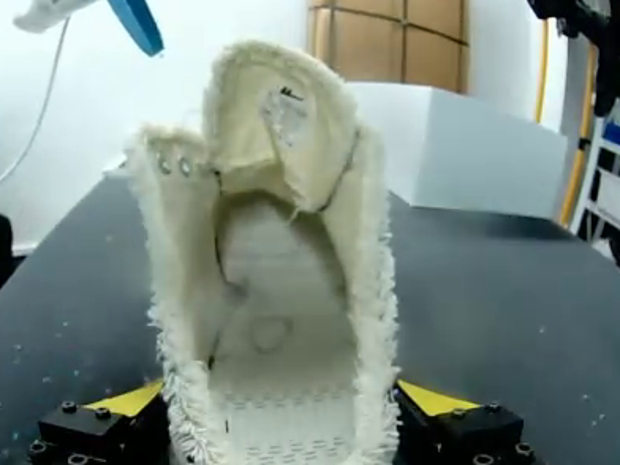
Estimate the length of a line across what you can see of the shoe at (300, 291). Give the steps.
Real size ≈ 7.3 cm
Endpoints: (153, 311), (393, 279)
Size in the image = √((393 − 153)² + (311 − 279)²) = 242 px
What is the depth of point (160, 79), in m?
1.235
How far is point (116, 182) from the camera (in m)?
0.396
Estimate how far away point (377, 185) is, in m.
0.109
